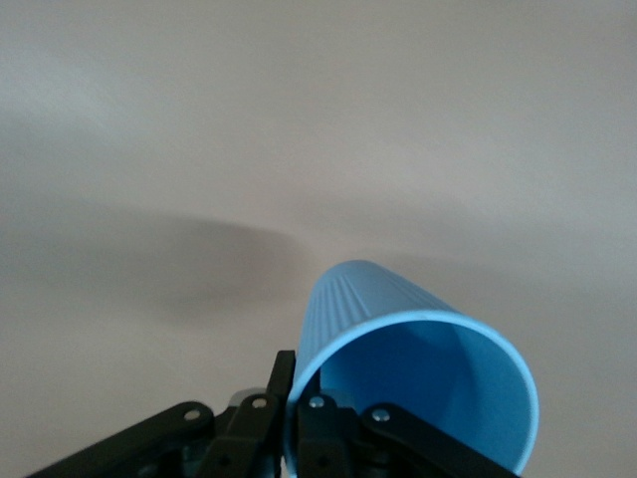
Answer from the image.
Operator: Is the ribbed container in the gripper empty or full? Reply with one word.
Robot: Empty
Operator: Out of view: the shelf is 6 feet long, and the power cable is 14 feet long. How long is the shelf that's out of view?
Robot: The shelf is 6 feet long.
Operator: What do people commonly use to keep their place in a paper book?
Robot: A bookmark
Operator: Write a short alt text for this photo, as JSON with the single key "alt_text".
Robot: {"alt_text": "A blue plastic cup held by a black gripper above a plain pale surface."}
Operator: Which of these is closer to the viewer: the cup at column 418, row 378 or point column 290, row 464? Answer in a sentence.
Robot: Between point column 290, row 464 and the cup at column 418, row 378, the nearer to the camera turns out to be point column 290, row 464.
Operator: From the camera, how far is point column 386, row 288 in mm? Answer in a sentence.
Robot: In this image, the depth of point column 386, row 288 is roughly 189mm.
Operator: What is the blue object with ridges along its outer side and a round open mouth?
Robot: It is a blue cup.
